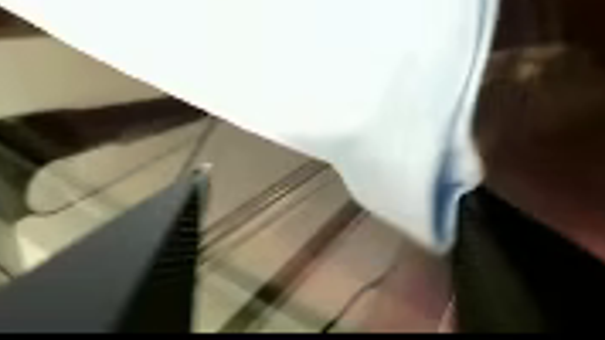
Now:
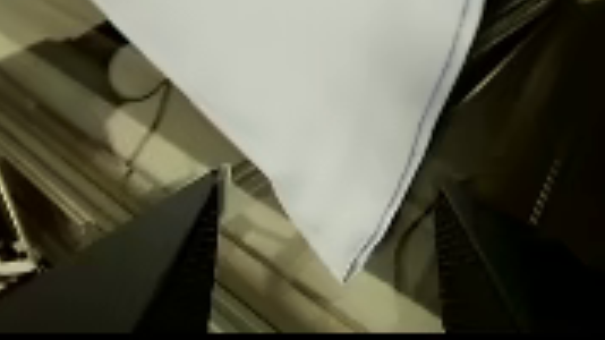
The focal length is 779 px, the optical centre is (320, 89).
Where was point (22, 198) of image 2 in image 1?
out of view
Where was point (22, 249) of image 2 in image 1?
out of view
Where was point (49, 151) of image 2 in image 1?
out of view
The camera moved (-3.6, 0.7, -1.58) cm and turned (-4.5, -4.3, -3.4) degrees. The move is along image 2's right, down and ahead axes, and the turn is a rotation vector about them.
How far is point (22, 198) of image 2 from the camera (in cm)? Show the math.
Same point in image 1: out of view, so can't triangulate
Depth by eye ≈ 65.5 cm
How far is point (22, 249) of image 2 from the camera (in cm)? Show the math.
Same point in image 1: out of view, so can't triangulate
Depth by eye ≈ 70.2 cm
